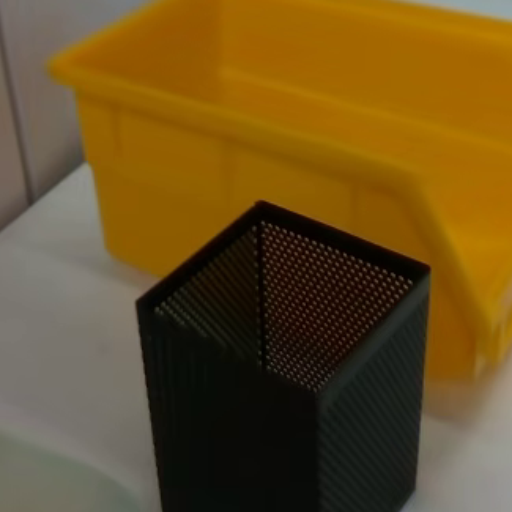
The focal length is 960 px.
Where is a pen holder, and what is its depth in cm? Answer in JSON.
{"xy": [287, 413], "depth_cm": 28.4}
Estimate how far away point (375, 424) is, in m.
0.316
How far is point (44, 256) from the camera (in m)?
0.509
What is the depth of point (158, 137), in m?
0.422
